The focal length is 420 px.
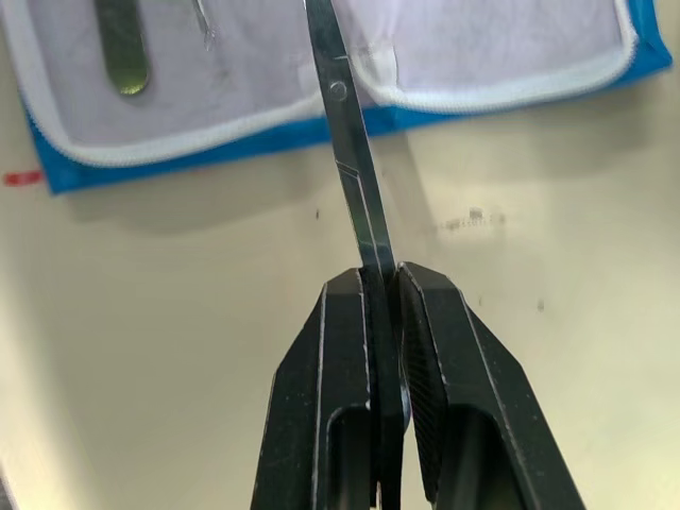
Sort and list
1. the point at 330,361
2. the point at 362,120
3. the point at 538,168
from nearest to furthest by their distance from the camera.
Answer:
the point at 330,361 → the point at 362,120 → the point at 538,168

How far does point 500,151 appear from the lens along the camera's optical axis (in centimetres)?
12.8

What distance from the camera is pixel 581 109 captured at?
129mm

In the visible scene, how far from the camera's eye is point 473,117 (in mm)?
126

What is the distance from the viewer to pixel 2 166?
4.82 inches

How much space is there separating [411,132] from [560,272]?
0.067 metres

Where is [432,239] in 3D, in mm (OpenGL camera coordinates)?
(28, 3, -130)

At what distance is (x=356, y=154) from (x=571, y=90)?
0.073m

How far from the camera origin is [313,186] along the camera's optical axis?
0.126 meters

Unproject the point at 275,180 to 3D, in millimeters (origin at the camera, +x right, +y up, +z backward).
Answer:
(-20, 21, -124)

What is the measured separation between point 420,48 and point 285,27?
3.9cm

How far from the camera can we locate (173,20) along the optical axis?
0.116m

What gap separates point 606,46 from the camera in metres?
0.127

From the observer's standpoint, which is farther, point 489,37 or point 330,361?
point 489,37

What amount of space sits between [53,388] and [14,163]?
2.75 inches

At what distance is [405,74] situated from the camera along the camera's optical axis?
0.122 meters

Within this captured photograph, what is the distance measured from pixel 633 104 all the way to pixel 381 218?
0.305ft

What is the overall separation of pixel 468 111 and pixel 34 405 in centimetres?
16.2

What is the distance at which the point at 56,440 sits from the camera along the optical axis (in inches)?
5.12

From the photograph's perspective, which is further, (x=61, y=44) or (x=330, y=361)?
(x=61, y=44)

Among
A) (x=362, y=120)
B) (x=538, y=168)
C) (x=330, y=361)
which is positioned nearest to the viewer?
(x=330, y=361)

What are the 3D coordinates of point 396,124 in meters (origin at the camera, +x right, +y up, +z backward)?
(0.016, 0.037, -0.123)
